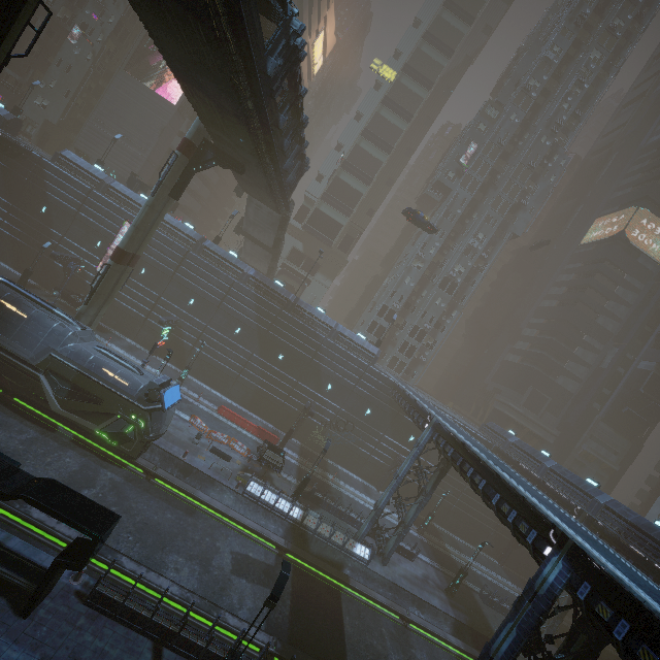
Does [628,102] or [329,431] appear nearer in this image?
[329,431]

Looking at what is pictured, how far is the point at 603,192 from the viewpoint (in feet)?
207

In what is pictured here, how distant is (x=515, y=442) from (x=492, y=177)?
40549mm

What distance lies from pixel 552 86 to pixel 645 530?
62.4 m

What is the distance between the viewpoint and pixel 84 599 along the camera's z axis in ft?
41.0

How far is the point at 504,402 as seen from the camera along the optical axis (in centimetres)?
5456

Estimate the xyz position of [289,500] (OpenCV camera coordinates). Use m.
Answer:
(-3.08, 12.91, 24.97)

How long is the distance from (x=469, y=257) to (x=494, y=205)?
29.4ft

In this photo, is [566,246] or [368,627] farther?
[566,246]

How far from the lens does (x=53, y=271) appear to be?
36156 millimetres

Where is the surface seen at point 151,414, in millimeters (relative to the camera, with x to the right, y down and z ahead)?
(-11022, 5177, 20328)

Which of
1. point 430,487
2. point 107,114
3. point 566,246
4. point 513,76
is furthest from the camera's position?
point 566,246

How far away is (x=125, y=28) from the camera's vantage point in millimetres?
48062

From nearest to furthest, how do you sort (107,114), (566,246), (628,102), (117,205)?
(117,205), (107,114), (566,246), (628,102)

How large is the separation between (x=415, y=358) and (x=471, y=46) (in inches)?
2100

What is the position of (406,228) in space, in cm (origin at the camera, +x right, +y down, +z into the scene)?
(1582, -2091, 6794)

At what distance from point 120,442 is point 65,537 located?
6.55 meters

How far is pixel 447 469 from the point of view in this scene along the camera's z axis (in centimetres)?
2534

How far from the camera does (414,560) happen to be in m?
28.8

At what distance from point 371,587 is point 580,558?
1745 cm

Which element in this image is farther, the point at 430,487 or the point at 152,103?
the point at 152,103

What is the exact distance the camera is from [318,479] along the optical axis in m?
32.7

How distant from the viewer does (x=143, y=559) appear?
53.8 feet
